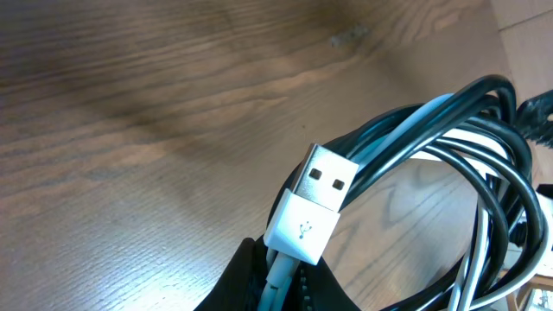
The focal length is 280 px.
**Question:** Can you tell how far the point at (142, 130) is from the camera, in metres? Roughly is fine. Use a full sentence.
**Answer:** In camera coordinates, the point at (142, 130) has a depth of 0.24 m.

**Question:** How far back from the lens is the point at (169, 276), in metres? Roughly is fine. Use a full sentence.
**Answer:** The point at (169, 276) has a depth from the camera of 0.24 m.

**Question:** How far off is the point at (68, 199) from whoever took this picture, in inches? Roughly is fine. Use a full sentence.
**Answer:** In this image, the depth of the point at (68, 199) is roughly 8 in.

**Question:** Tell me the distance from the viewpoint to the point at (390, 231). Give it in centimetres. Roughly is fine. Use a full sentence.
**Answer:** From the lens, the point at (390, 231) is about 40 cm away.

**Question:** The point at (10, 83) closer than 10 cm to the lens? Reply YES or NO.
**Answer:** NO

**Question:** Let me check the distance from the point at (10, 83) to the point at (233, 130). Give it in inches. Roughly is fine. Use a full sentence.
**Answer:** In the real scene, the point at (10, 83) and the point at (233, 130) are separated by 7 in, point to point.

